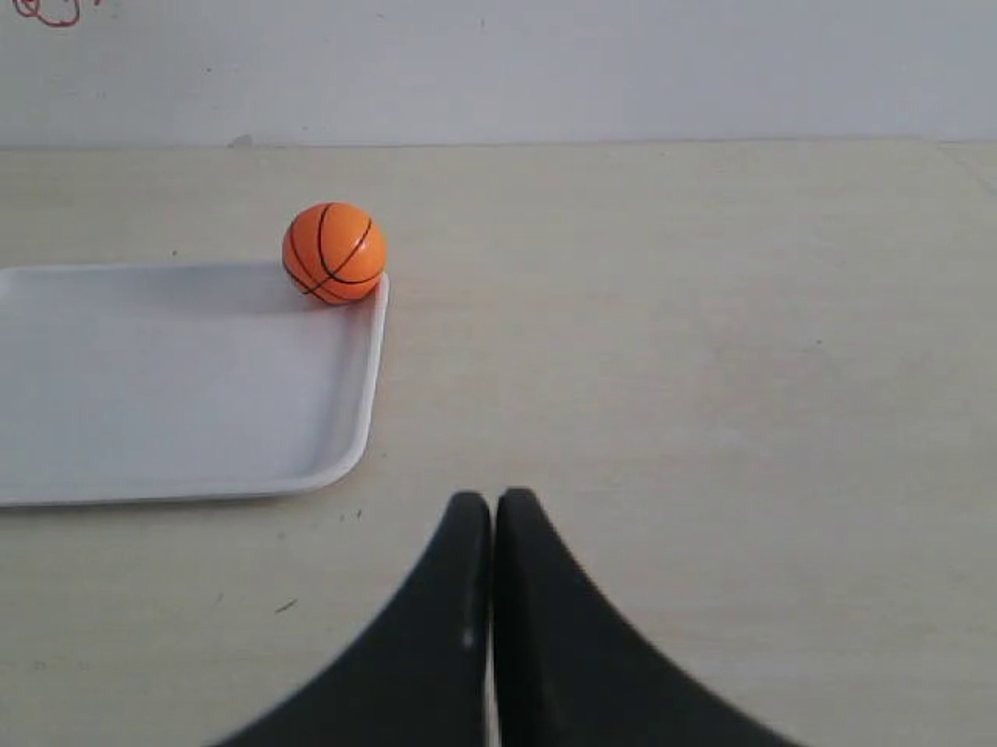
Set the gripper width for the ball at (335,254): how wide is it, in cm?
around 5.7 cm
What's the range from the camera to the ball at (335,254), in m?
around 0.425 m
